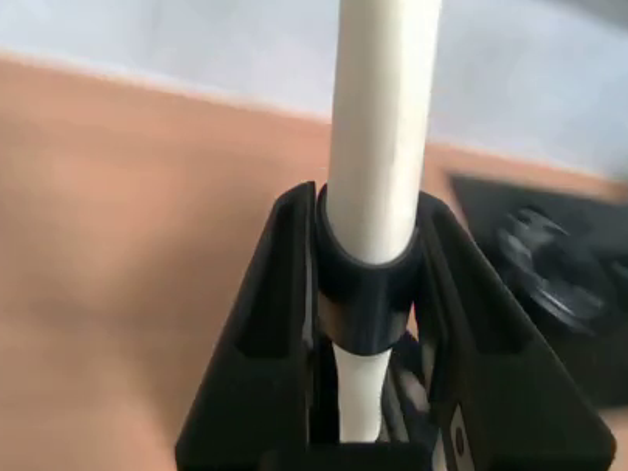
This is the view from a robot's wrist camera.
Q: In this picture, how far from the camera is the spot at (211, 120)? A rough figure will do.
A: About 700 millimetres.
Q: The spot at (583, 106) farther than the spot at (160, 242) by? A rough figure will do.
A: About 323 millimetres.
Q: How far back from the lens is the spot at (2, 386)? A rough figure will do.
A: About 430 millimetres.
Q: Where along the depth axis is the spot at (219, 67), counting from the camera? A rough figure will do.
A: About 709 millimetres.
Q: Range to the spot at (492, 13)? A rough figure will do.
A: About 710 millimetres.
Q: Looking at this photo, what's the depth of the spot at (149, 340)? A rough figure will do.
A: About 506 millimetres.
